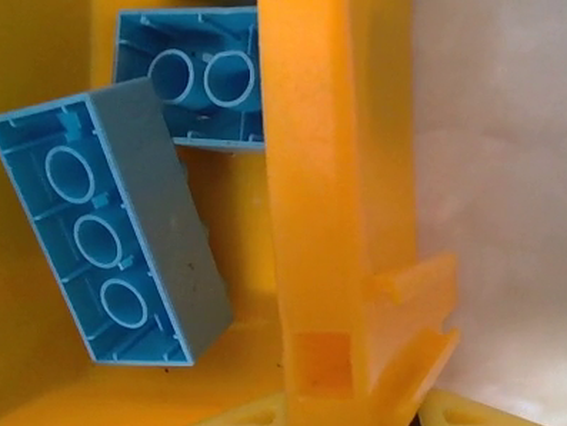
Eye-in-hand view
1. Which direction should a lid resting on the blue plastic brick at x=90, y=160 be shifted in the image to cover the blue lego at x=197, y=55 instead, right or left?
Right
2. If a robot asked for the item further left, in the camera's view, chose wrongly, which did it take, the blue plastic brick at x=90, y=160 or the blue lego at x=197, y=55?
The blue lego
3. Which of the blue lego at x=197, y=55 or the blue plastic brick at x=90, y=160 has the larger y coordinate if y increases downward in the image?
The blue plastic brick
